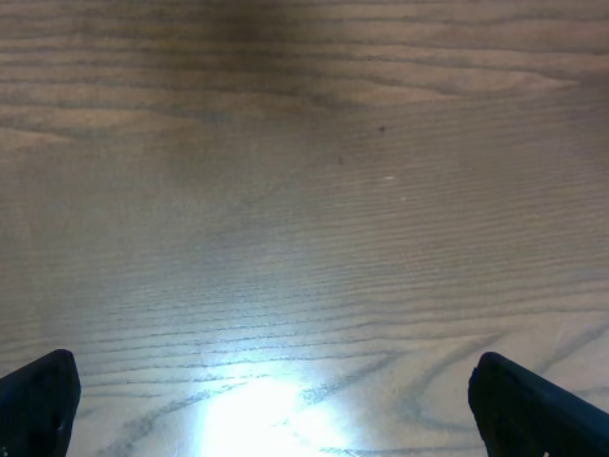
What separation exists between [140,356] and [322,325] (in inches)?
5.02

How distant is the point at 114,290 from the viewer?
0.266 m

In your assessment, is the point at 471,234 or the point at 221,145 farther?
the point at 471,234

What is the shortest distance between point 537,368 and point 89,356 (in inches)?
12.98

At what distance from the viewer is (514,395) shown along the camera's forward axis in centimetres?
8.3

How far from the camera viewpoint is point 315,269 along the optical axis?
11.54 inches

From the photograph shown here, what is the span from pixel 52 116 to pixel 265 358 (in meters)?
0.216

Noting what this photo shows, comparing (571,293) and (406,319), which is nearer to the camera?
(406,319)

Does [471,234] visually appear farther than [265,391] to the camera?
Yes

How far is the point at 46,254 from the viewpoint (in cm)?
25.6

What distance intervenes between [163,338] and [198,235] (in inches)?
2.91

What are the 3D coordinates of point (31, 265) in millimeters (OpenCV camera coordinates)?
(-179, 24, 254)

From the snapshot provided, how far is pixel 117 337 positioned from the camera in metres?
0.267

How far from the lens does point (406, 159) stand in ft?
1.001

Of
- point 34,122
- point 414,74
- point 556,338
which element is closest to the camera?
point 34,122

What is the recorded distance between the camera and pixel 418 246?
1.011 ft

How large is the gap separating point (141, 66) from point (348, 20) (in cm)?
14.7

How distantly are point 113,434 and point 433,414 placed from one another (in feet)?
0.753

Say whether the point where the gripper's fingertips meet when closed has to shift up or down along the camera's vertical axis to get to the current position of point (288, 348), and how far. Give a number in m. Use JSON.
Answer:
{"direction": "down", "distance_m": 0.051}

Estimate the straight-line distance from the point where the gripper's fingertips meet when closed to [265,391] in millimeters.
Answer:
210

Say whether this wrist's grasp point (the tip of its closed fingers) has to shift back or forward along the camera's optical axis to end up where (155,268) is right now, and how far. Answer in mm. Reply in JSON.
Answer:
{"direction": "forward", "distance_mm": 176}

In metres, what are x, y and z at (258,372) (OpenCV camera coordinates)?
(-0.033, 0.101, 0.287)

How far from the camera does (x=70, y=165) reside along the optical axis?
25.8 centimetres

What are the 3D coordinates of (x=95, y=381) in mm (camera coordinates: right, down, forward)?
(-140, 103, 264)

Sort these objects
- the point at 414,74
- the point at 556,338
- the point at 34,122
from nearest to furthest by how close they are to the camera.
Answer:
the point at 34,122, the point at 414,74, the point at 556,338

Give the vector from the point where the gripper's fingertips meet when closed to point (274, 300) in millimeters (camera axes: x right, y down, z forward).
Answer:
(-13, 16, 193)

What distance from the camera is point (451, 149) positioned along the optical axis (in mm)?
312
